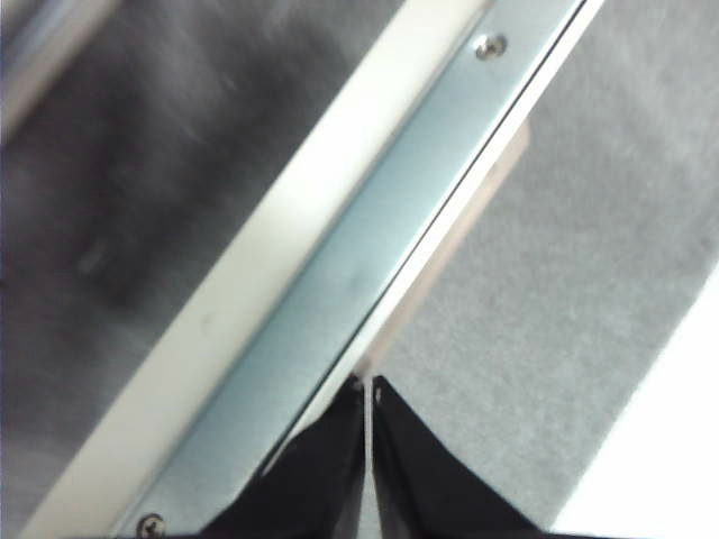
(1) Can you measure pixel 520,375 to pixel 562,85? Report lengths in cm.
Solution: roughly 13.8 centimetres
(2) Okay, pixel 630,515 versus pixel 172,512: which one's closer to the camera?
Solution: Looks like pixel 172,512.
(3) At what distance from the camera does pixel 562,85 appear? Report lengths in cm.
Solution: It's roughly 24.2 centimetres from the lens.
